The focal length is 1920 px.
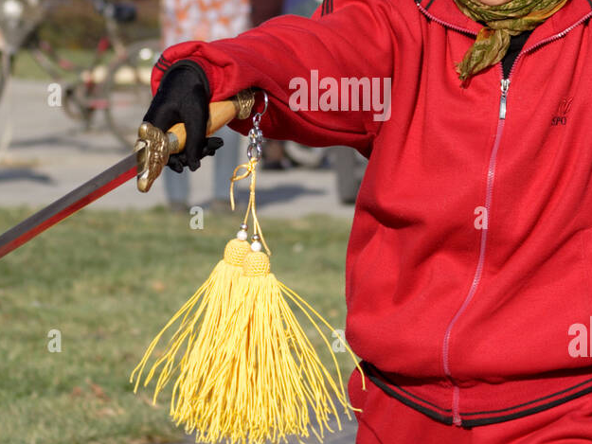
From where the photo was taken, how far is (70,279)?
29.9ft

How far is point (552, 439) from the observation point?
326 cm

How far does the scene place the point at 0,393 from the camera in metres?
6.87

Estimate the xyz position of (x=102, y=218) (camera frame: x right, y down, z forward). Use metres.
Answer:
(-1.13, -0.02, 11.34)

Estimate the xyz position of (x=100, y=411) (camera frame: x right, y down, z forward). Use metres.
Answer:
(-0.68, 0.66, 6.72)

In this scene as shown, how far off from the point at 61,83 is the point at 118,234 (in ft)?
18.2

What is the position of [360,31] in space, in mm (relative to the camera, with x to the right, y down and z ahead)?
(111, -329, 3314)

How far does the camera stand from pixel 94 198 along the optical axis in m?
3.01

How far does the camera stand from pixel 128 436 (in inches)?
255

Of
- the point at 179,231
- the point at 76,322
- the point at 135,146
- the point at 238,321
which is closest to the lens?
the point at 135,146

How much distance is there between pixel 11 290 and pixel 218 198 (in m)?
3.50

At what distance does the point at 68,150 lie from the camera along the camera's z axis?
49.6 ft

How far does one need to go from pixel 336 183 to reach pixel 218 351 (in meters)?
9.23

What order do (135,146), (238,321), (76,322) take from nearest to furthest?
(135,146), (238,321), (76,322)

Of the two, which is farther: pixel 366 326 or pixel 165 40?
pixel 165 40

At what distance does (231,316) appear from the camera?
3318mm

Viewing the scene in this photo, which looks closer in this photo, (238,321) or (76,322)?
(238,321)

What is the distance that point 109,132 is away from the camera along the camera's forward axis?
16.0 meters

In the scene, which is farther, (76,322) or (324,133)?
(76,322)

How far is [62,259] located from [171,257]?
58cm

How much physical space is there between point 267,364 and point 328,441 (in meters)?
3.28

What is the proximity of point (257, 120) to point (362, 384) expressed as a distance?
689 mm

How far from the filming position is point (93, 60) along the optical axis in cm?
1625
